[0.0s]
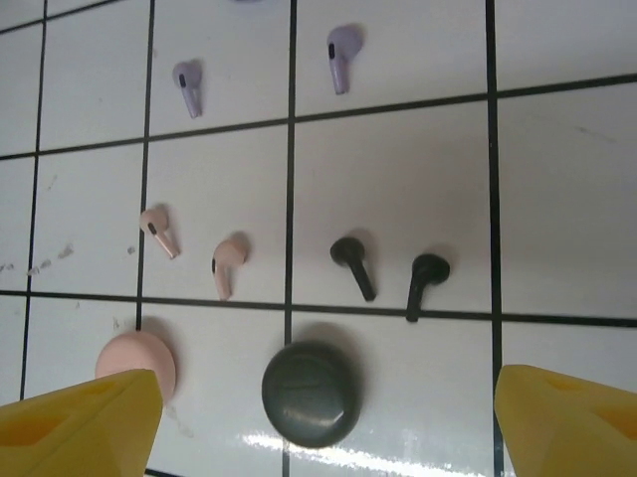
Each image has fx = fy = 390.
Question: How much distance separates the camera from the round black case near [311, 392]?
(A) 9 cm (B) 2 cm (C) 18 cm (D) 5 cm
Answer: C

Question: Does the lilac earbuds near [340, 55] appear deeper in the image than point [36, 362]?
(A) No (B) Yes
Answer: A

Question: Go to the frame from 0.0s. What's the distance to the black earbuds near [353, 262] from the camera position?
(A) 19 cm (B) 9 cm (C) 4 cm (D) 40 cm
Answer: A

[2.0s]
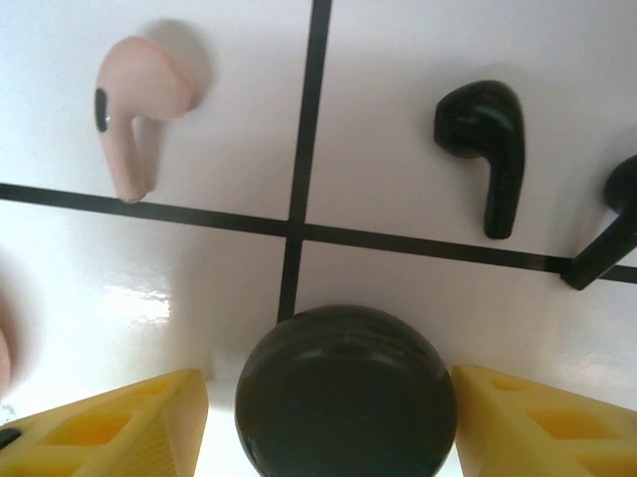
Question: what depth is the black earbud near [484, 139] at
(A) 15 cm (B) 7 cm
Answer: B

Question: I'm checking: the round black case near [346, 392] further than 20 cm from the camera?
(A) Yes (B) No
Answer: B

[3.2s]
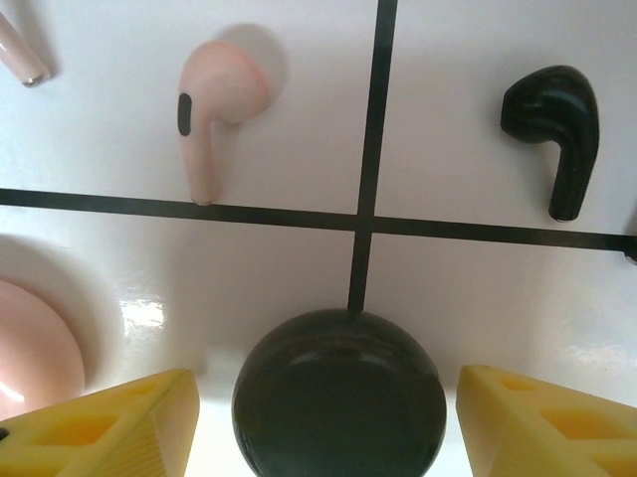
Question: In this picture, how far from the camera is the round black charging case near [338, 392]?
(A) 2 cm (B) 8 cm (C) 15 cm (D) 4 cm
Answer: B

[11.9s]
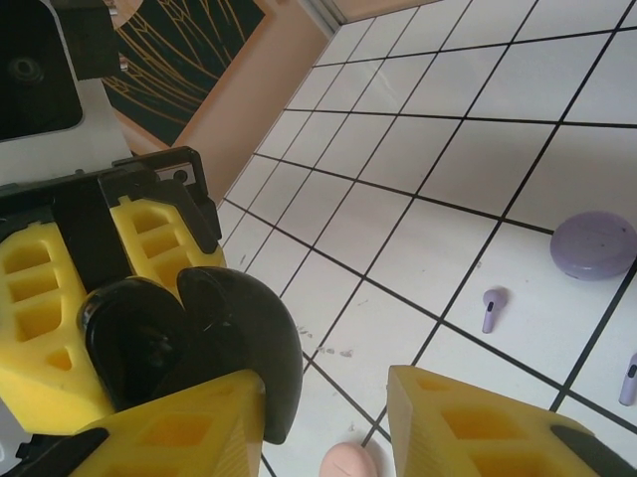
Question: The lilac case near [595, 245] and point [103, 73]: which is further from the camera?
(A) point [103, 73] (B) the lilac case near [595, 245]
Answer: B

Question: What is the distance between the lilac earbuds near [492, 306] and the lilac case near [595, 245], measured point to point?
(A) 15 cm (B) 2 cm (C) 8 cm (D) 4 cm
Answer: C

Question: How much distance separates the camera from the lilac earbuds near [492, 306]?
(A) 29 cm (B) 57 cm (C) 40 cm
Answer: A

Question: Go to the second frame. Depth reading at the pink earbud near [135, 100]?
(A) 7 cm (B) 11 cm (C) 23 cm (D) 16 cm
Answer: A

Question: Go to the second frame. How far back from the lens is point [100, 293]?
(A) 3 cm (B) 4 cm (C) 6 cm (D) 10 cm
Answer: D

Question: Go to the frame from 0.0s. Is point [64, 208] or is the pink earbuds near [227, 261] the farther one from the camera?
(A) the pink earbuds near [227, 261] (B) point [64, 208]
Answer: B

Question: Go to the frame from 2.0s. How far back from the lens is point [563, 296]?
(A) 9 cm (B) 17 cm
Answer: A

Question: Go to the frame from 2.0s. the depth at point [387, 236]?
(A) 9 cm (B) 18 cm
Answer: A

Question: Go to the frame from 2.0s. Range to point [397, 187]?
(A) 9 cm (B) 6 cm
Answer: A

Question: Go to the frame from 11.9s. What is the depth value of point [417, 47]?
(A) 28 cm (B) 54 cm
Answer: B

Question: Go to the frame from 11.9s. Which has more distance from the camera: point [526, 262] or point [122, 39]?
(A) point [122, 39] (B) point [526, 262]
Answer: A

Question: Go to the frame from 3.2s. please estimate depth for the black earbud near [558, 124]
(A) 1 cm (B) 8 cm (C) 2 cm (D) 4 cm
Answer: B

